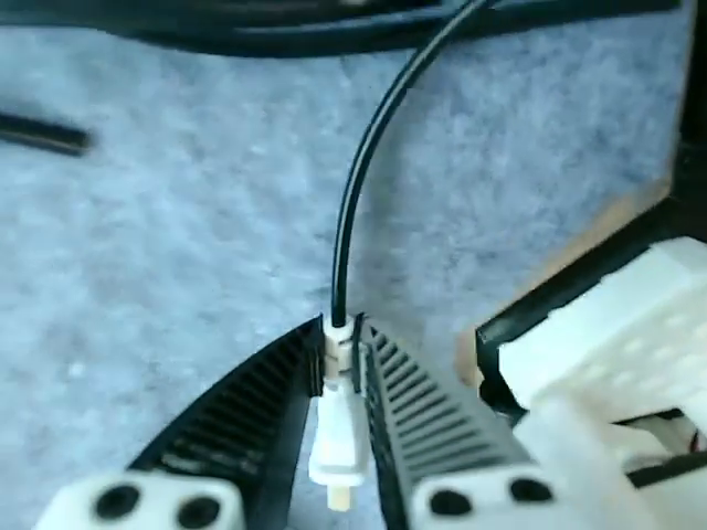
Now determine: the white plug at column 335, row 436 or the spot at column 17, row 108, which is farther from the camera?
the white plug at column 335, row 436
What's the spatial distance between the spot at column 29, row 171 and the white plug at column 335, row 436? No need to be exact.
4 inches
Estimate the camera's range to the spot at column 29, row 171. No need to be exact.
4 inches
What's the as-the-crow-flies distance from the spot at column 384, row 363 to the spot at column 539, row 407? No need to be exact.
2 inches
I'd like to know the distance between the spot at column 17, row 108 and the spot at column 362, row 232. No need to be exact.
3 inches
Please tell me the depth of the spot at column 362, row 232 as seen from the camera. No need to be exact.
4 inches
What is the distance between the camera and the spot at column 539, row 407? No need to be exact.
5 inches
